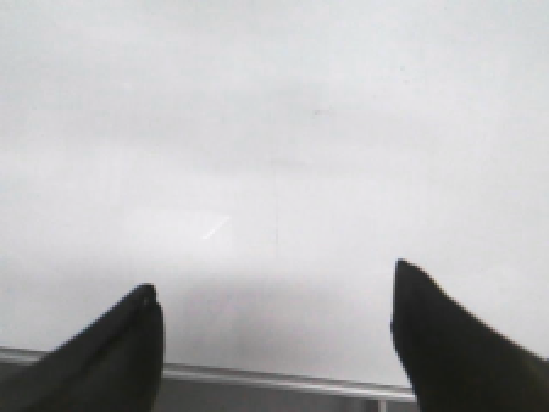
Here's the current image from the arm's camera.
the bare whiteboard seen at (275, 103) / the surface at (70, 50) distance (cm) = 12.8
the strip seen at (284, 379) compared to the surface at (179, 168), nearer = surface at (179, 168)
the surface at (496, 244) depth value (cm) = 30.6
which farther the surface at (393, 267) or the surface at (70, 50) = surface at (393, 267)
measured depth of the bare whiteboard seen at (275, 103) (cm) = 26.7
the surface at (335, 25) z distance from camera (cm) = 24.3
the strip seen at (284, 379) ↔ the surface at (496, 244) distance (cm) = 21.6
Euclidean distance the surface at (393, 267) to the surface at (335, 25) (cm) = 18.0
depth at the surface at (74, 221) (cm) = 31.7
